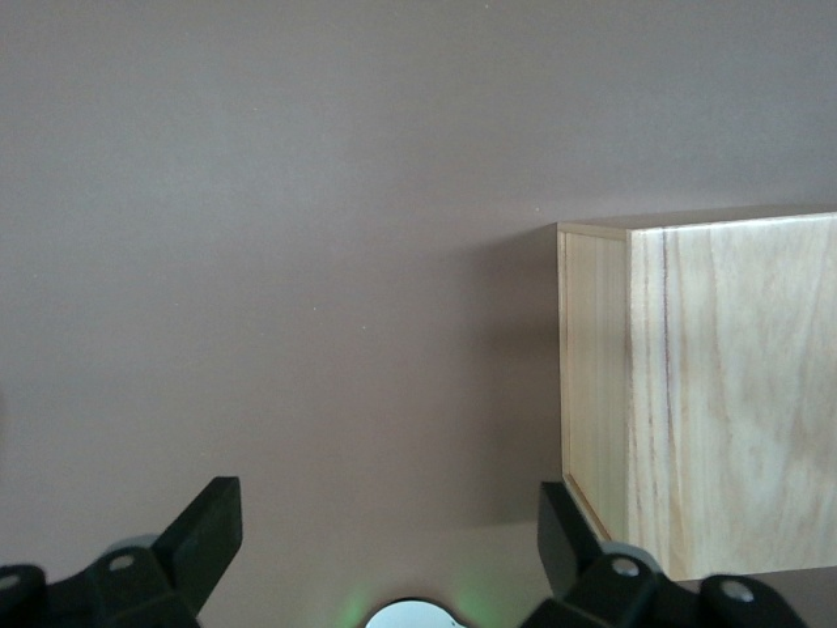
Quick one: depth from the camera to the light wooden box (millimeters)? 438 millimeters
